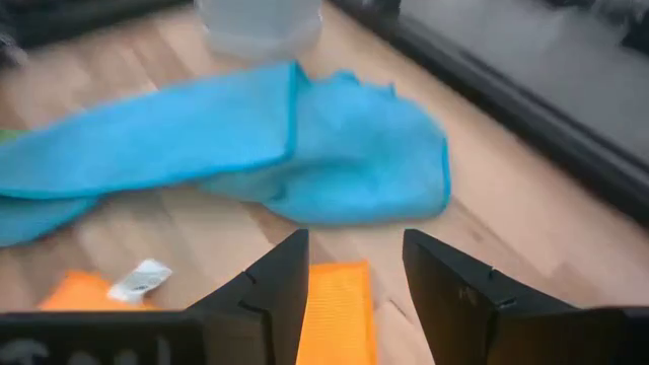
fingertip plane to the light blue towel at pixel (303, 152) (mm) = 114
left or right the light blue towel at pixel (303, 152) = left
